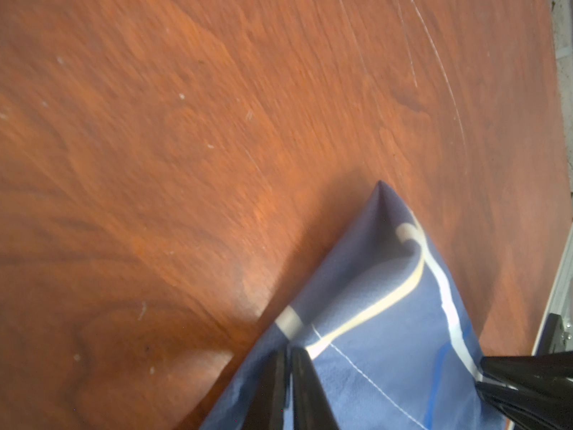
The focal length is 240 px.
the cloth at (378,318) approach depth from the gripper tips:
1 in
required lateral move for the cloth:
Right
